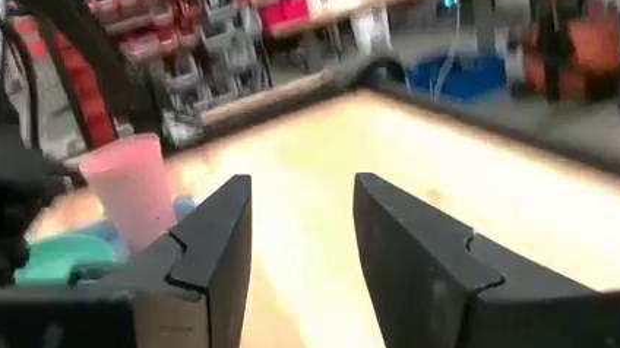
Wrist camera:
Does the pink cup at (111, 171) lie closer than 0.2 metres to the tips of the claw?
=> No.
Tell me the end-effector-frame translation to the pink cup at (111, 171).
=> Left by 0.145 metres, down by 0.154 metres and forward by 0.299 metres.
